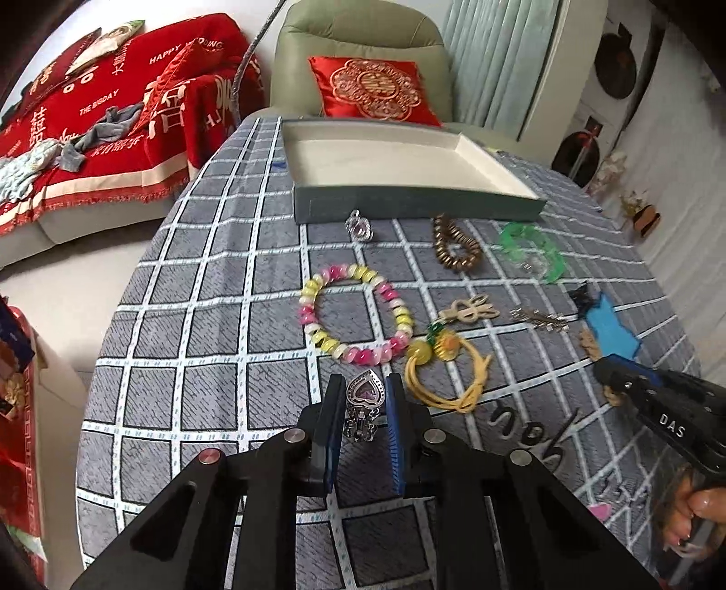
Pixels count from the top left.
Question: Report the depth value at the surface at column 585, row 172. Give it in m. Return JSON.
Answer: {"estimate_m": 1.332}

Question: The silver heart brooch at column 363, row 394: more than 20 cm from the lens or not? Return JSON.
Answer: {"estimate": false}

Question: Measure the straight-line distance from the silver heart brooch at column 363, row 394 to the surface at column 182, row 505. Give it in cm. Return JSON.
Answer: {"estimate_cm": 9.3}

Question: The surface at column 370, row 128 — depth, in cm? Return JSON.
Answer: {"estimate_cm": 34.6}

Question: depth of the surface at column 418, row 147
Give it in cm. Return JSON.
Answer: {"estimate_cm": 37.5}

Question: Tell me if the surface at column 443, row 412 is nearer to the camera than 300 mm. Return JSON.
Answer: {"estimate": true}

